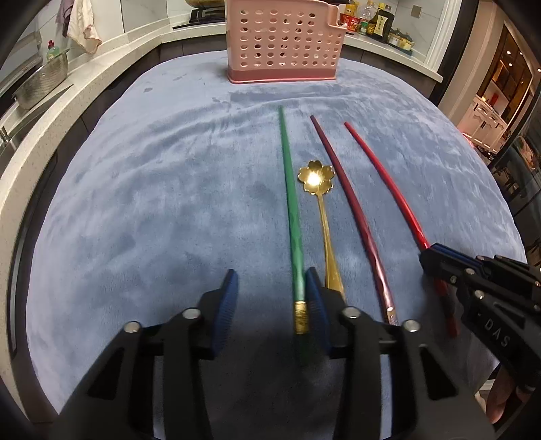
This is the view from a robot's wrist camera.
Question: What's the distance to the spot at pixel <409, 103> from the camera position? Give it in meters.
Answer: 0.285 metres.

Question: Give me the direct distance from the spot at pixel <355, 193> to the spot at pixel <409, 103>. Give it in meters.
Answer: 0.307 metres.

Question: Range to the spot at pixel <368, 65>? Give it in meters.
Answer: 0.417 metres.

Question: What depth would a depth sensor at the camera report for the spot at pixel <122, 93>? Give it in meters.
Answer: 0.332 metres.

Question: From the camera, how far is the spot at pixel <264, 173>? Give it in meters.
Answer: 0.162 metres.

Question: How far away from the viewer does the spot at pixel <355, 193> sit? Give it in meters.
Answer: 0.160 metres.

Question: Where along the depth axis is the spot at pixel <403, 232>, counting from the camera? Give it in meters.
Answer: 0.145 metres.

